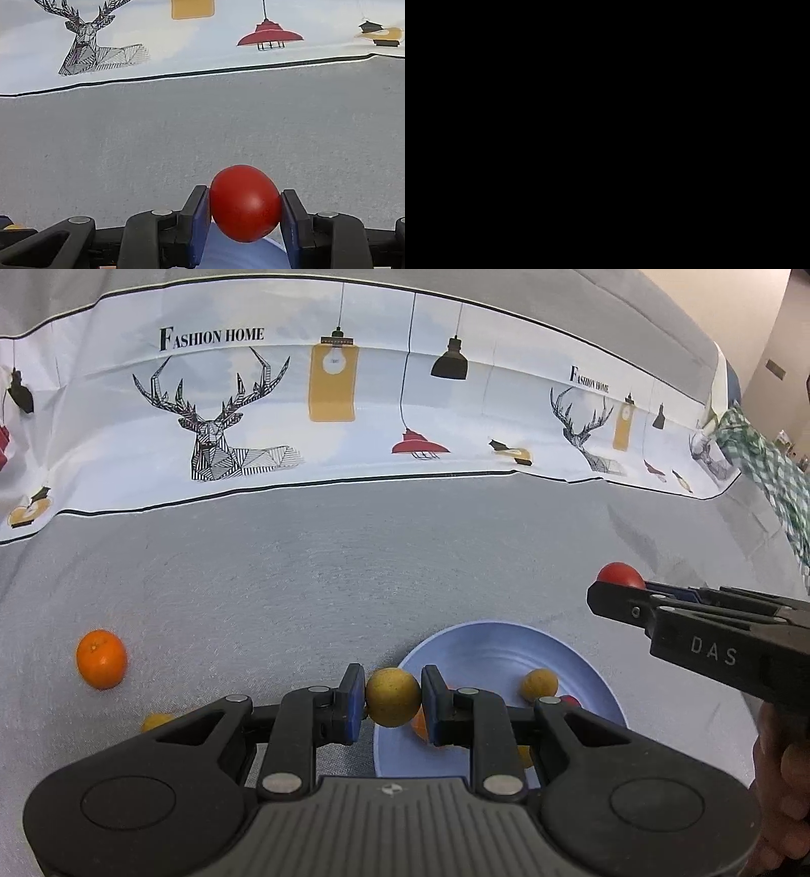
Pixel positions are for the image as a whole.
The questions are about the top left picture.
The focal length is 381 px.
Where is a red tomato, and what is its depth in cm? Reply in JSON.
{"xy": [245, 203], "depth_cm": 13.6}
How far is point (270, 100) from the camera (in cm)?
39.4
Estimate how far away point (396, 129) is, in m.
0.353
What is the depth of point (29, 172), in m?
0.336
